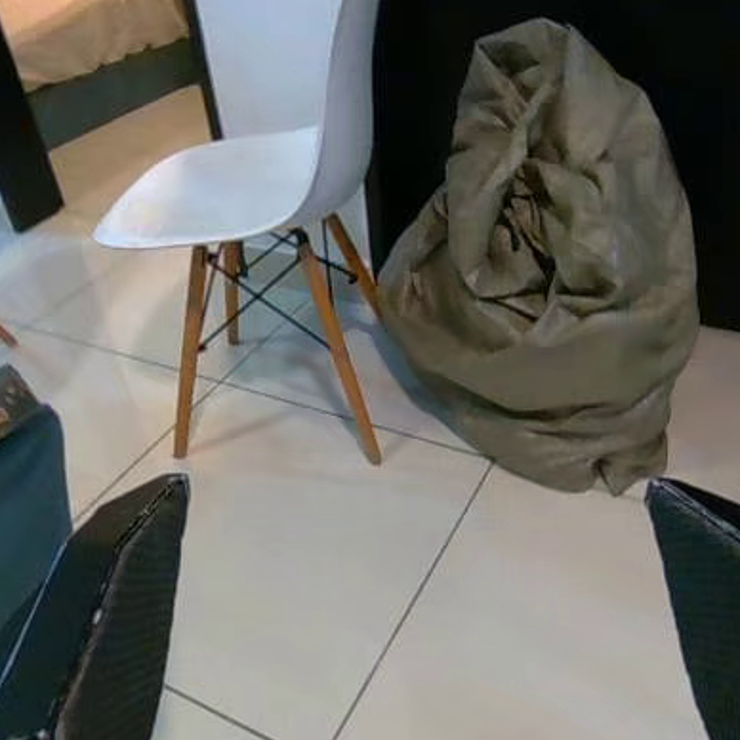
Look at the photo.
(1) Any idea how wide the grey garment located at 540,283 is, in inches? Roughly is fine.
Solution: It's about 17 in across.
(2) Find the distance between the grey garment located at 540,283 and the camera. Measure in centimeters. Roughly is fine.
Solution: The grey garment located at 540,283 sits about 104 cm away.
